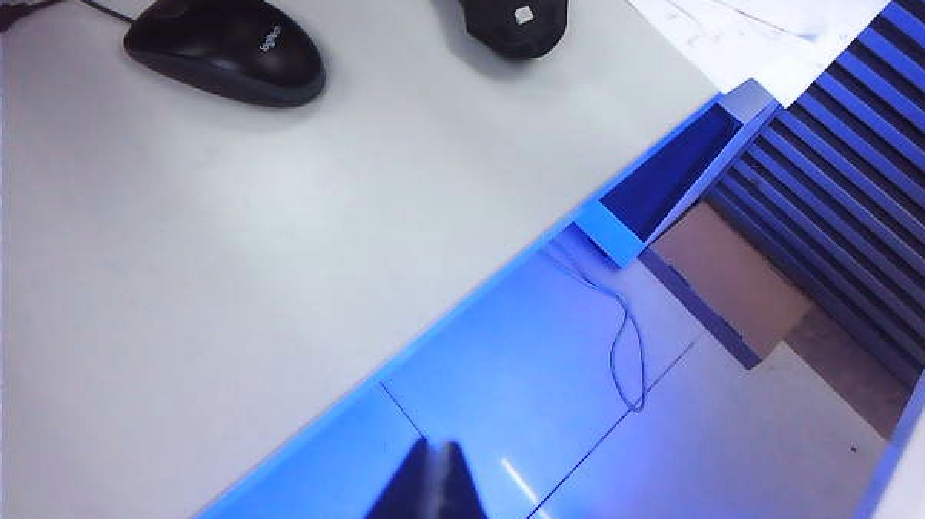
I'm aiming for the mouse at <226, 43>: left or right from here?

Looks like left.

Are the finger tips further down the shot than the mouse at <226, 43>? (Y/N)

Y.

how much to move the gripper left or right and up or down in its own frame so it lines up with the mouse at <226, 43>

Go 14.7 centimeters to the left and 4.5 centimeters down.

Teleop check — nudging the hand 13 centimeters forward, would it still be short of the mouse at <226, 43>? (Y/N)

Y

